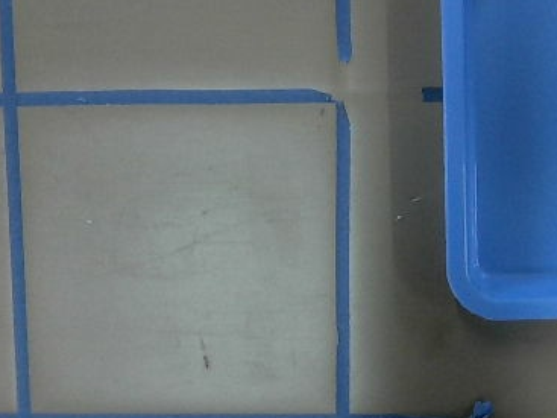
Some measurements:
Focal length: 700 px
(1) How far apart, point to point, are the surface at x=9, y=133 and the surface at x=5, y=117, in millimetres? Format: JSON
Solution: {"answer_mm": 11}
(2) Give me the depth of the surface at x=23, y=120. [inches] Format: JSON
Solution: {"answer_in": 20.8}
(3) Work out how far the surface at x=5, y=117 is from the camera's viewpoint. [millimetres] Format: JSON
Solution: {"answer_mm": 529}
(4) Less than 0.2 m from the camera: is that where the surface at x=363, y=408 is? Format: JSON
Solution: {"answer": false}
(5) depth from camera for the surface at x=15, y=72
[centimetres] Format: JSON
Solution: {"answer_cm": 52.4}
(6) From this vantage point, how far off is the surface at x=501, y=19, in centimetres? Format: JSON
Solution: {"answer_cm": 47.3}
